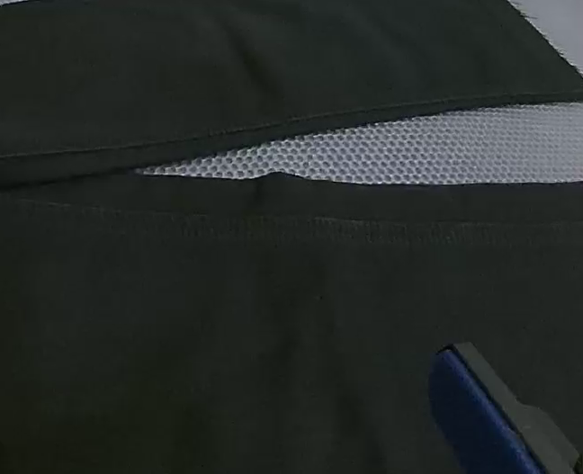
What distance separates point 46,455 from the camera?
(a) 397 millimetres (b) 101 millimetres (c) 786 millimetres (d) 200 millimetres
(d)

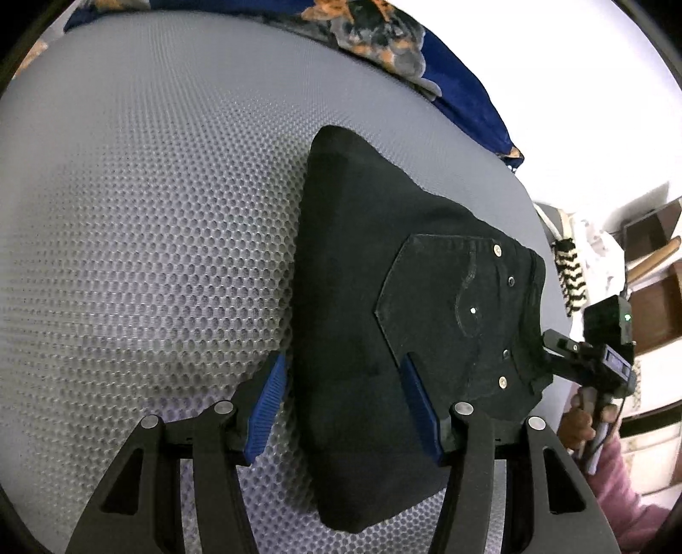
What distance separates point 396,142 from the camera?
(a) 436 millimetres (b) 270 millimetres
(b)

